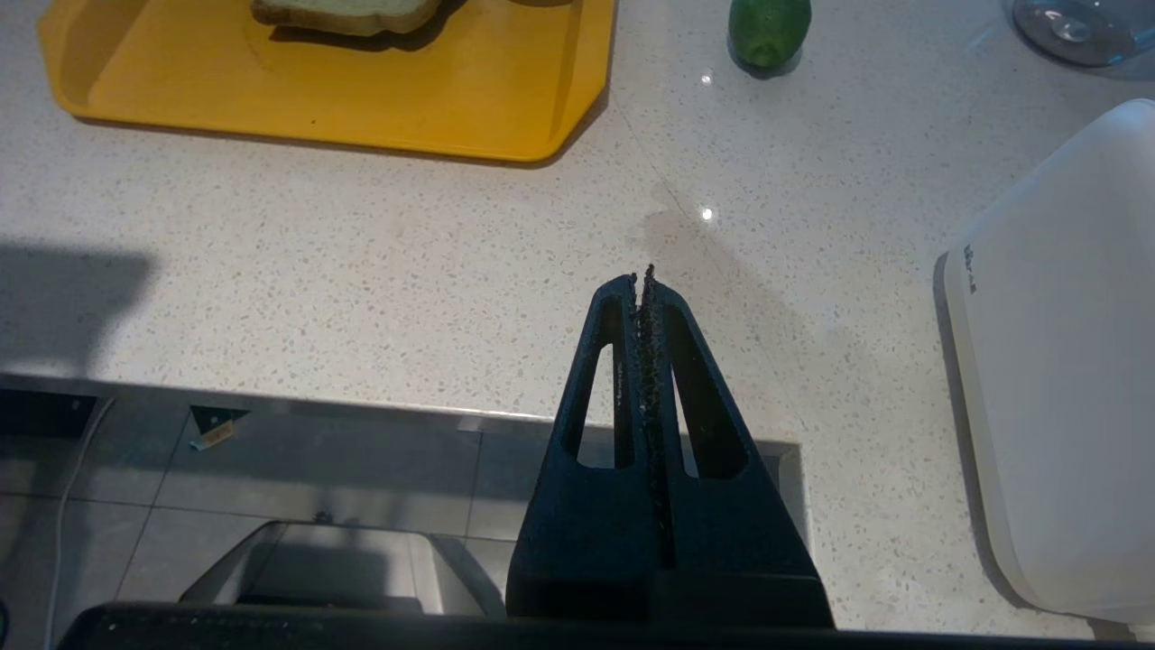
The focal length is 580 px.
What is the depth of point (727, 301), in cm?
38.3
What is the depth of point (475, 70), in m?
0.465
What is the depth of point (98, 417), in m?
1.139
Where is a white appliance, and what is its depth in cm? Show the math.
Position in the image: (1048, 273)
Edges: (1049, 158), (1049, 609)
Apparent size = 609 − 158 = 451 px
Actual size ≈ 23.3 cm
Depth = focal length × actual size ÷ apparent size = 580 × 23.3 ÷ 451 = 30.0 cm
